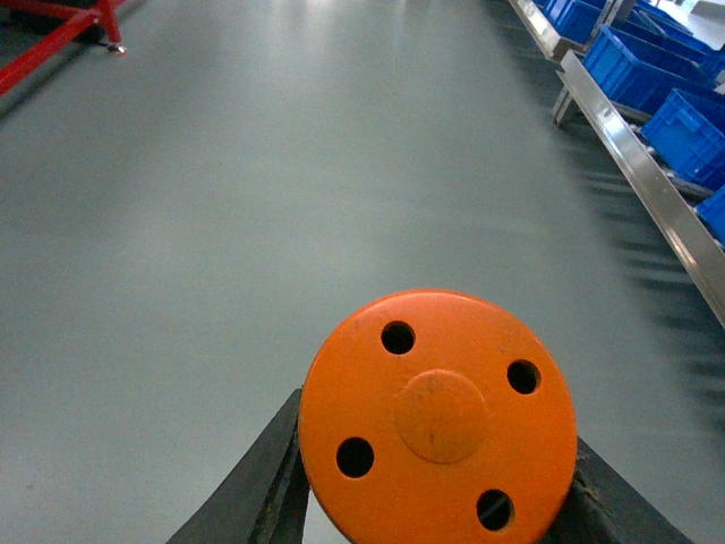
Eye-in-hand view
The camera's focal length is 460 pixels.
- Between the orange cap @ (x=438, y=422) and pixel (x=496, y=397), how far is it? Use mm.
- about 10 millimetres
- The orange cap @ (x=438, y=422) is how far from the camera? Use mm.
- about 70 millimetres
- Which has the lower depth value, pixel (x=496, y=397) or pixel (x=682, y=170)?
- pixel (x=496, y=397)
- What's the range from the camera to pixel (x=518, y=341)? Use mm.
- about 75 millimetres
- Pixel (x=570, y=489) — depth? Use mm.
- about 71 millimetres
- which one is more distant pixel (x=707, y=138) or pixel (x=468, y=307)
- pixel (x=707, y=138)
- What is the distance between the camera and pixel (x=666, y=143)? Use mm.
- about 1581 millimetres
